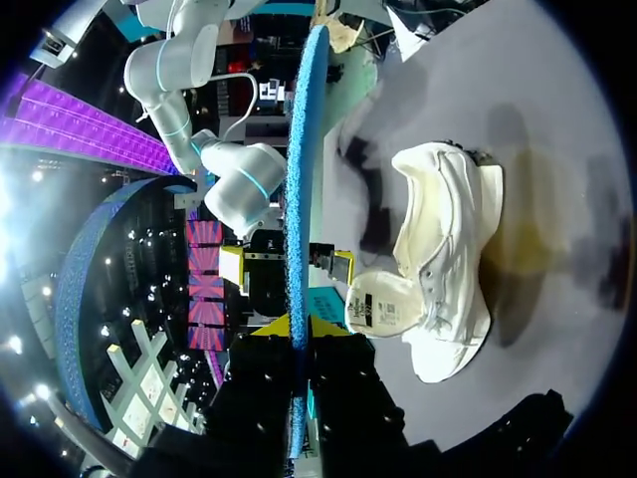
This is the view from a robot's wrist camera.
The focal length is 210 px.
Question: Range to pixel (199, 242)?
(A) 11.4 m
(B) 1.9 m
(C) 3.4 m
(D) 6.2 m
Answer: (D) 6.2 m

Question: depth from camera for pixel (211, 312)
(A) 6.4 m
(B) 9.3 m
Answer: (A) 6.4 m

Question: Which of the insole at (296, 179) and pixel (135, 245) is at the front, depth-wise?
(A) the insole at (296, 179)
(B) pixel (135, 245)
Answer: (A) the insole at (296, 179)

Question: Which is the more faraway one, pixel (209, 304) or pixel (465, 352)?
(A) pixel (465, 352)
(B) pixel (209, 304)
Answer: (B) pixel (209, 304)

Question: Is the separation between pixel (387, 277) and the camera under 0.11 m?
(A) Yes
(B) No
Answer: (B) No

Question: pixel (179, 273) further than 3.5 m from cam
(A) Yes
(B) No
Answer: (A) Yes

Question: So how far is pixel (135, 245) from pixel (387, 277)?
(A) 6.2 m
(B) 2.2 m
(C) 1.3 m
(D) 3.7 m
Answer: (A) 6.2 m

